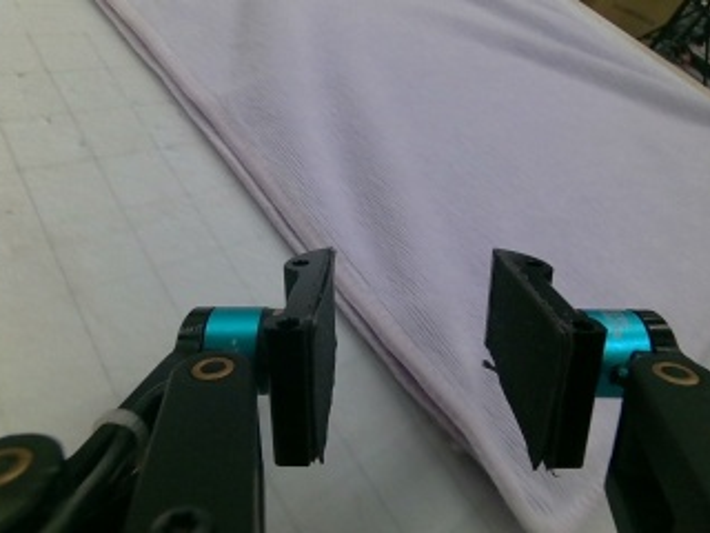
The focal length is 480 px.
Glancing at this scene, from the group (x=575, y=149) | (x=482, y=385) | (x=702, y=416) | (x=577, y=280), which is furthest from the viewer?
(x=575, y=149)

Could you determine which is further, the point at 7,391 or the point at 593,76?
the point at 593,76

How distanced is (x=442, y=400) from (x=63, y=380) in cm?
9.2

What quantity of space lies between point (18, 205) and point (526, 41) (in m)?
0.323

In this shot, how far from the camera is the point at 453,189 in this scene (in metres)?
0.199

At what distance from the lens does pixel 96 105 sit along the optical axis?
0.166 meters

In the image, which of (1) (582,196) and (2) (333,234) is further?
(1) (582,196)

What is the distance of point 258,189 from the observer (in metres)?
0.163

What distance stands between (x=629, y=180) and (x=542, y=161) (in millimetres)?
55

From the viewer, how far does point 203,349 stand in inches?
2.99

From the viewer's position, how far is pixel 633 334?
77 millimetres

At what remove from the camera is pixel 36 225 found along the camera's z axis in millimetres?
130

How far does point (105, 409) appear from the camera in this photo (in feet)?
0.347

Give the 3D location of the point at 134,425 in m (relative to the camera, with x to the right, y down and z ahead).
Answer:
(-0.028, 0.020, 0.062)

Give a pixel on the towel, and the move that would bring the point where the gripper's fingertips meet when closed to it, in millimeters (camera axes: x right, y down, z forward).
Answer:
(518, 134), offset (73, -76, 135)

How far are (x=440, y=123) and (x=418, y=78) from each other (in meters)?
0.037

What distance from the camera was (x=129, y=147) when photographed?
158 mm

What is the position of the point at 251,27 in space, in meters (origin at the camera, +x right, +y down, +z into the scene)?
(-0.050, -0.115, 0.233)
